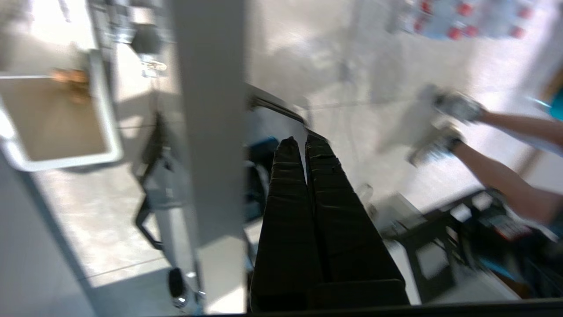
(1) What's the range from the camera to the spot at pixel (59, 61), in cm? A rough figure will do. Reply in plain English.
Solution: The z-distance from the camera to the spot at pixel (59, 61) is 68 cm.
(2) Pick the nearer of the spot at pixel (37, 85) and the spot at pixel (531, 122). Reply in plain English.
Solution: Between the spot at pixel (37, 85) and the spot at pixel (531, 122), the one more in the foreground is the spot at pixel (37, 85).
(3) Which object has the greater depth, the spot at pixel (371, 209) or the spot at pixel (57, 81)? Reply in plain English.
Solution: Out of the spot at pixel (371, 209) and the spot at pixel (57, 81), the one further from the camera is the spot at pixel (371, 209).
